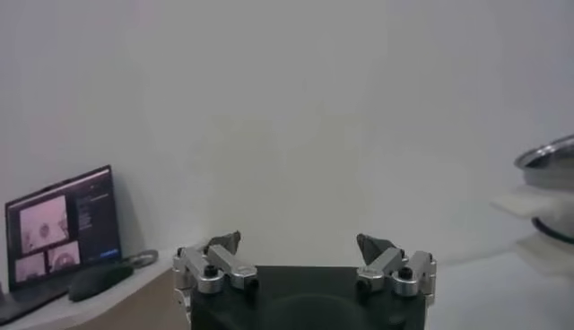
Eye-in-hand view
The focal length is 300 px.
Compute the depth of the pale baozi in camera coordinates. I can't tell, because I don't see any pale baozi.
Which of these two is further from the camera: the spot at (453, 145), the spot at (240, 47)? the spot at (240, 47)
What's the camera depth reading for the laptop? Around 31.6 in.
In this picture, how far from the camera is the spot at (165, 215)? Around 30.1 in.
